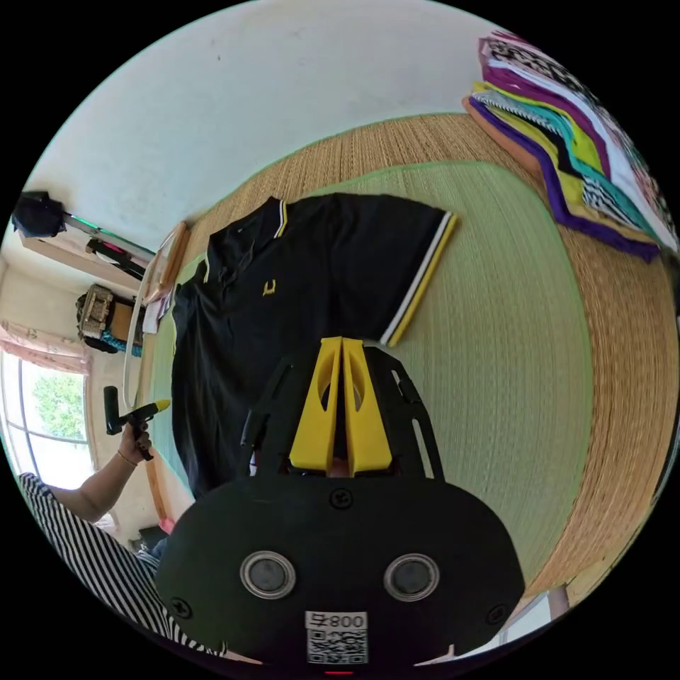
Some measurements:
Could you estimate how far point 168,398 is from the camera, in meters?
roughly 0.482 m
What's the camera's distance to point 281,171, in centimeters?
roughly 40.3 cm
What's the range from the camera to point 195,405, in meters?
roughly 0.382 m
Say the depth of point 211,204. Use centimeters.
roughly 56.8 cm
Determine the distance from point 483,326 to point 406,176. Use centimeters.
roughly 27.2 cm
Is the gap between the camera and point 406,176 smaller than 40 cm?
yes
